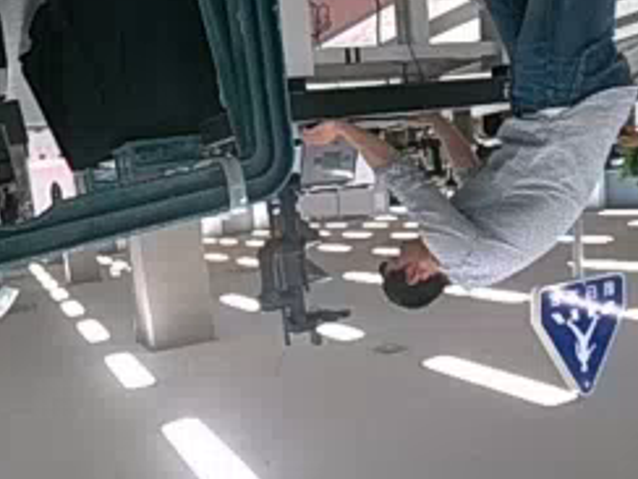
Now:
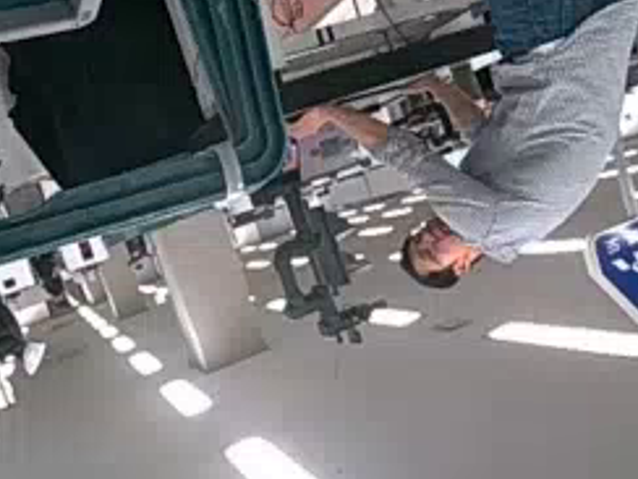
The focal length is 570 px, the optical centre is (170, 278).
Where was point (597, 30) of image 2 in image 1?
[598, 106]
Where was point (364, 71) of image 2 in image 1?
[380, 97]
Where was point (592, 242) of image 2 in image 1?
[538, 294]
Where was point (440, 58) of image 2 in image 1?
[448, 100]
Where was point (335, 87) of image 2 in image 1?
[352, 106]
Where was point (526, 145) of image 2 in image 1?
[513, 193]
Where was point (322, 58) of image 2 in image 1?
[346, 76]
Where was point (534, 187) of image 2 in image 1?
[511, 231]
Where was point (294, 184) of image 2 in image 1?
[293, 187]
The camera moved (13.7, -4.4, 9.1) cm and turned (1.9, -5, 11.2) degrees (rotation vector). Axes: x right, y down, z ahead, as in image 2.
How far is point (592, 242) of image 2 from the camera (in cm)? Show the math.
Same point in image 1: (538, 294)
Lens distortion: small
Corrected for the turn = (538, 294) rotated by (-1.9, 5, -11.2) degrees = (610, 233)
Shift in x = 610 - 592 = 18 px
Pixels from centre = 610 - 170 = 440 px
Depth = (focal length × move right - pixels from centre × move ahead) / shift = (570 × 13.7 - 440 × 9.1) / 18 = (7809 - 4004) / 18 = 3805 / 18 = 211.4 cm
